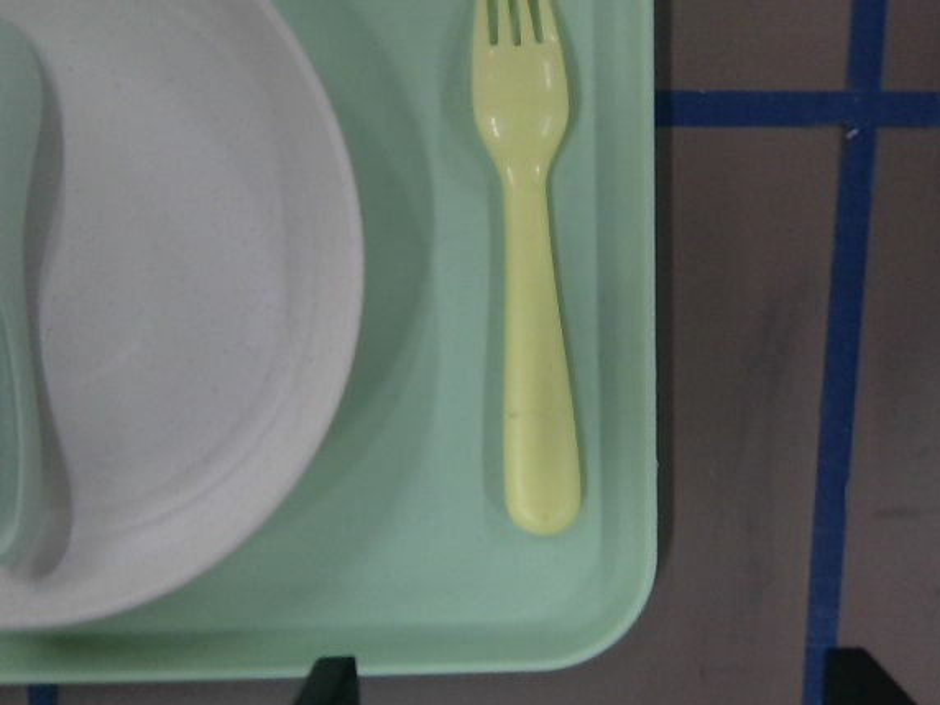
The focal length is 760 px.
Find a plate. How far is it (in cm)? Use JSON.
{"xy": [194, 234], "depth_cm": 21.6}
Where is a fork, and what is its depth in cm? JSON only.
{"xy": [520, 91], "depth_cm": 20.7}
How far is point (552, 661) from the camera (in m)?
0.222
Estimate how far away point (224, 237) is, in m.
0.216
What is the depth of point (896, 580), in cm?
23.2
